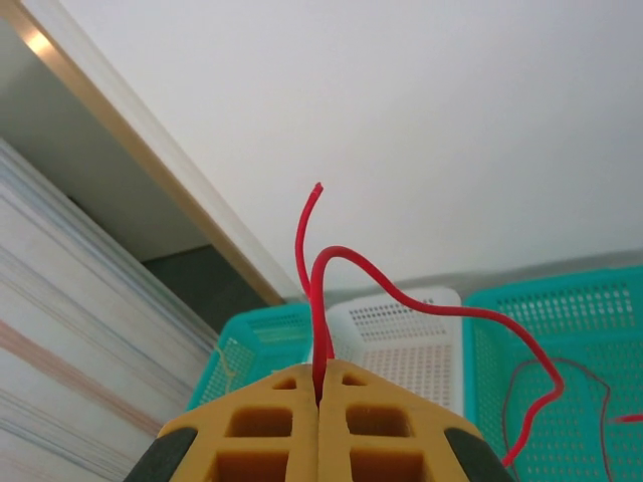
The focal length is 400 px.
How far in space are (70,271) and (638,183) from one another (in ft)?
3.313

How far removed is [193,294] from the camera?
3094 mm

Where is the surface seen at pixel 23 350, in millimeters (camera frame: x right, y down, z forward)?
(-553, 210, 733)

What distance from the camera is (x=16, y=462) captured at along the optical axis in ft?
2.283

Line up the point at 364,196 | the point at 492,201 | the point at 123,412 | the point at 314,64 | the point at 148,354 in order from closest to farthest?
the point at 314,64
the point at 492,201
the point at 364,196
the point at 123,412
the point at 148,354

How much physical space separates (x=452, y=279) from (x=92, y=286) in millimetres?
759

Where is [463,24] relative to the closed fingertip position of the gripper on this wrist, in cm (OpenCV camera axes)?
(16.9, -28.5, 36.6)

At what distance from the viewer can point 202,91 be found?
0.631 meters

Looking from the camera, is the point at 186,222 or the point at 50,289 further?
the point at 186,222

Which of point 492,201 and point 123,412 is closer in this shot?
point 492,201

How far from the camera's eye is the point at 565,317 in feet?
1.926

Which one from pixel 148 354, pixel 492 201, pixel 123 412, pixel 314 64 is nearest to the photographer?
pixel 314 64

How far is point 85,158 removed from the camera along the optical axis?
295.2 cm

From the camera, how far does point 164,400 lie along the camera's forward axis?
0.947 m

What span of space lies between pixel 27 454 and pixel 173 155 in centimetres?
60.4

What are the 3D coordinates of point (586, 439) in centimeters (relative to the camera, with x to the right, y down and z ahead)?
(34.0, 25.6, 50.0)

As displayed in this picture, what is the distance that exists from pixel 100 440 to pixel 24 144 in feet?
10.085

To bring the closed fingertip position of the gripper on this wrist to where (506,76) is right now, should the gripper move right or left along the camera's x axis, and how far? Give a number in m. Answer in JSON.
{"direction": "right", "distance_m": 0.232}

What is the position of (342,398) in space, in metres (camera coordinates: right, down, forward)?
(0.004, 0.030, 0.074)

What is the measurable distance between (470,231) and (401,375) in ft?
0.915

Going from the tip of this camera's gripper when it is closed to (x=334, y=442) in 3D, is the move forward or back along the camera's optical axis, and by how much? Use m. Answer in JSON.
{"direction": "back", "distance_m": 0.034}

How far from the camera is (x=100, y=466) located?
0.804m

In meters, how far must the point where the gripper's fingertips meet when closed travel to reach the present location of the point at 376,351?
0.701

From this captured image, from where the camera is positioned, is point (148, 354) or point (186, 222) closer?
point (148, 354)

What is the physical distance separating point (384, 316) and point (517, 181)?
32.6cm

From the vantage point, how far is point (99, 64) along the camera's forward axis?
2.126ft

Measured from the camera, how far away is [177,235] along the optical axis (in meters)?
3.393
